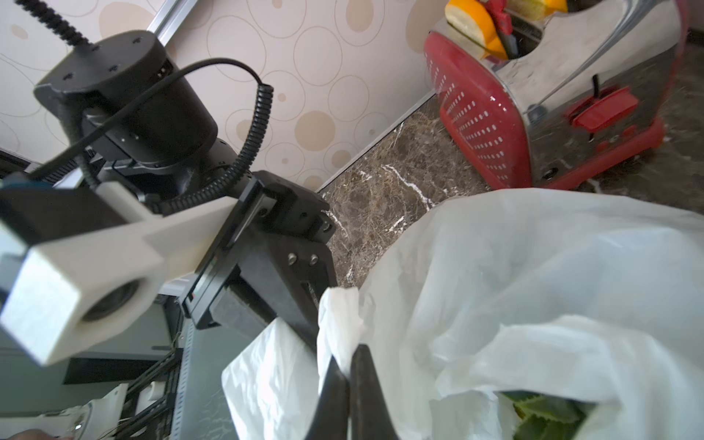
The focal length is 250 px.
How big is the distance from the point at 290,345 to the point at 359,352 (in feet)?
0.169

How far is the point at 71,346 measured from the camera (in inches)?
3.08

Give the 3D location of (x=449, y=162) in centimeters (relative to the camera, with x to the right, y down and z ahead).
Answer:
(19.1, -10.0, 47.6)

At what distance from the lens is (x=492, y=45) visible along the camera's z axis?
0.908ft

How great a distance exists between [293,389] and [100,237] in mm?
91

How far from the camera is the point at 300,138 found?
0.634 m

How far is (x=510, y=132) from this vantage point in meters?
0.265

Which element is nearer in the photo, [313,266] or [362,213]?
[313,266]

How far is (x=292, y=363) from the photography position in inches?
4.55

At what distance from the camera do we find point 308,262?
0.156m

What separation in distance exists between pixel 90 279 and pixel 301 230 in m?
0.105

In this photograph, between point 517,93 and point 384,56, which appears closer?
point 517,93

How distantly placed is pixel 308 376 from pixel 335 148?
0.617 meters

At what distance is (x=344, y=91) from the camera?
0.581m

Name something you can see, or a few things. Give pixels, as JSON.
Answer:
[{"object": "pineapple", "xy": [541, 415]}]

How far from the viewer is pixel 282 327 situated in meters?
0.124

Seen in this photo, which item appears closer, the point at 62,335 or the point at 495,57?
the point at 62,335

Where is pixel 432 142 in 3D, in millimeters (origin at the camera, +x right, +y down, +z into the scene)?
(173, -151, 522)
